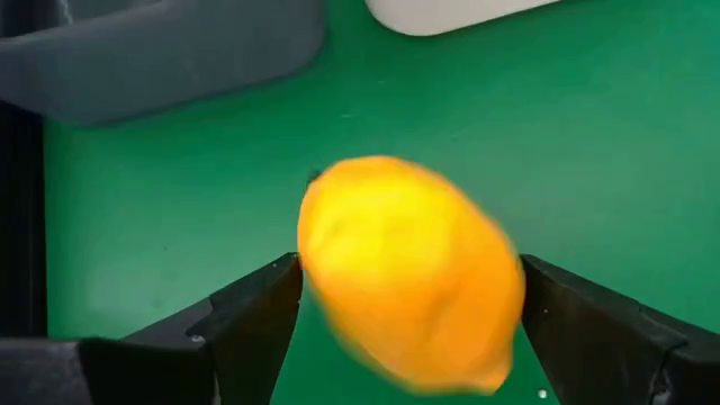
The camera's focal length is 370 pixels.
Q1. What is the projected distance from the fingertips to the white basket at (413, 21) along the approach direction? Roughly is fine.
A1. About 6 centimeters, forward only.

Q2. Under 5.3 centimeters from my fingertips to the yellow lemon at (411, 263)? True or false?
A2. true

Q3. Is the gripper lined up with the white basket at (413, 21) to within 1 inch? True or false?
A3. false

